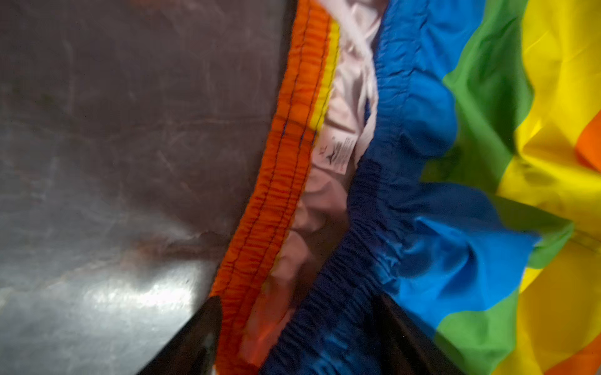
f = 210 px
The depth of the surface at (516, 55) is 13.4 cm.
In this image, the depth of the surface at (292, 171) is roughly 11.6 cm.
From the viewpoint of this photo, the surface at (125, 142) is 8.7 cm away.
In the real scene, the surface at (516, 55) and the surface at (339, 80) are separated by 11.9 cm, point to point.
